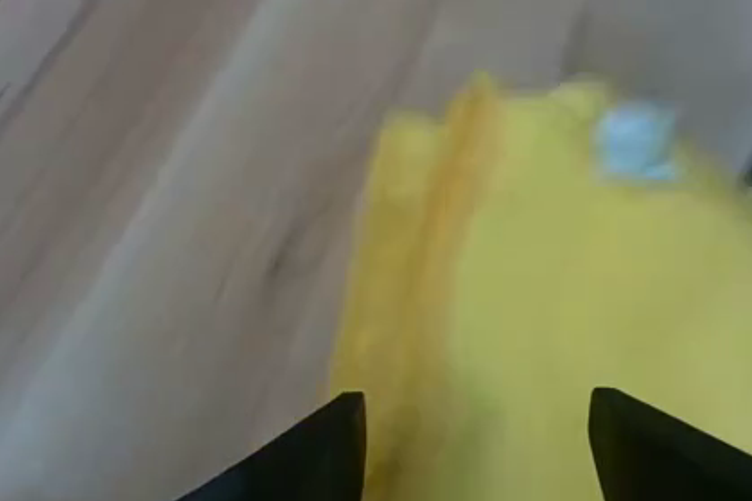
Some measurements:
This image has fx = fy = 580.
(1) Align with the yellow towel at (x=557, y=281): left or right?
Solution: right
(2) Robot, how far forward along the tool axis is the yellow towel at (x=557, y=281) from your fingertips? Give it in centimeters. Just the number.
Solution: 5.1
